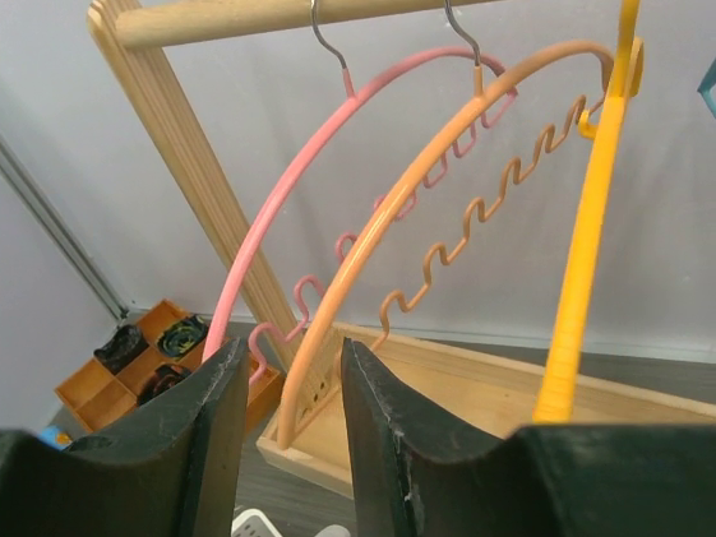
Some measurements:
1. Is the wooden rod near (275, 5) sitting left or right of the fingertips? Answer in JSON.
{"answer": "left"}
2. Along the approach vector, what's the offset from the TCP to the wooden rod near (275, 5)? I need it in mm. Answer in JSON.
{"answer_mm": 244}
